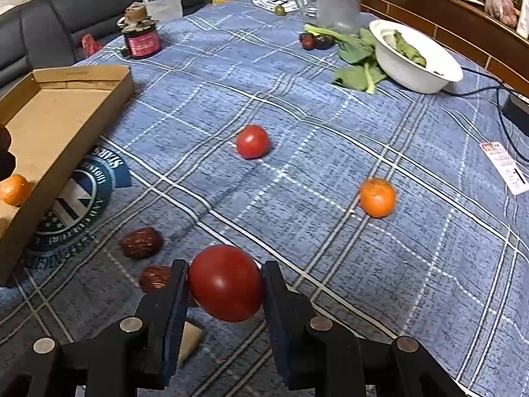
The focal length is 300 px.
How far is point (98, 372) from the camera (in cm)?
5.5
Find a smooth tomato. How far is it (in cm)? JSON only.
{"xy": [226, 283], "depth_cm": 10.2}
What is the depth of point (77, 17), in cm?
94.0
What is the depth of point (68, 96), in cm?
38.0
